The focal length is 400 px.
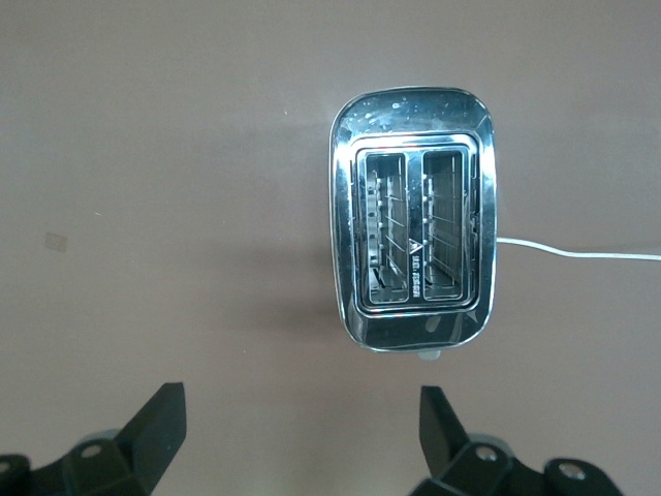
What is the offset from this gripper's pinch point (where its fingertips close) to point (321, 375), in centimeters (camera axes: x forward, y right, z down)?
(42.9, -0.6, 12.7)

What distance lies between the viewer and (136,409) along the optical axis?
1.958 ft

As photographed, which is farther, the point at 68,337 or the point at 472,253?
the point at 68,337

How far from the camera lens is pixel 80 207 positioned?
1.787ft

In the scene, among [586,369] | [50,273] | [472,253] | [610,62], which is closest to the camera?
[472,253]

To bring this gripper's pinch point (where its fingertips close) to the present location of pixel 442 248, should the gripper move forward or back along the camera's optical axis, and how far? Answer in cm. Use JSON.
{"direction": "forward", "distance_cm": 25.6}

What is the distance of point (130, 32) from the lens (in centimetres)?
51.0

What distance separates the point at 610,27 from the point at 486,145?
0.336 metres

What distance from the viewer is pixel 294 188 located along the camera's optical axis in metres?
0.545

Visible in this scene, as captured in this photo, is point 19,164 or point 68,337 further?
point 68,337

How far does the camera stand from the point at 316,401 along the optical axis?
59.9 centimetres

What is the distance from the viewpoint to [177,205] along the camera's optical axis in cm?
54.6

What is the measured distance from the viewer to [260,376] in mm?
591

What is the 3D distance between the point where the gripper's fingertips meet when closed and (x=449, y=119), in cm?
28.4

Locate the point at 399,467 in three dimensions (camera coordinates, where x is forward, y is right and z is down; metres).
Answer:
(0.620, 0.103, 0.340)

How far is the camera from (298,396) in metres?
0.597

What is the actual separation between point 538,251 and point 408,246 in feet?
0.959

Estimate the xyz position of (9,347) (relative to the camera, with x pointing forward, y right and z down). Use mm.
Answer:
(577, -471, 143)

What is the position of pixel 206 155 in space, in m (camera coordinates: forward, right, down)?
(0.536, -0.171, -0.127)

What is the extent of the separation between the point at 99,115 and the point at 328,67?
1.017 ft

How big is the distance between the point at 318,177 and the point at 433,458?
450mm

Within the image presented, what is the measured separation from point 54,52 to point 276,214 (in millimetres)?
353

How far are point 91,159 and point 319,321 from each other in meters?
0.383

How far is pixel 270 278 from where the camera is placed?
56.6 centimetres

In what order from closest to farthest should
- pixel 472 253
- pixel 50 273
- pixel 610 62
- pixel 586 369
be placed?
pixel 472 253 < pixel 610 62 < pixel 50 273 < pixel 586 369

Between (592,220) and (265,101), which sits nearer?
(265,101)

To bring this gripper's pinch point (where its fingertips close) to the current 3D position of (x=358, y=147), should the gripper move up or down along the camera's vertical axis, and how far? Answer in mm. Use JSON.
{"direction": "up", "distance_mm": 152}
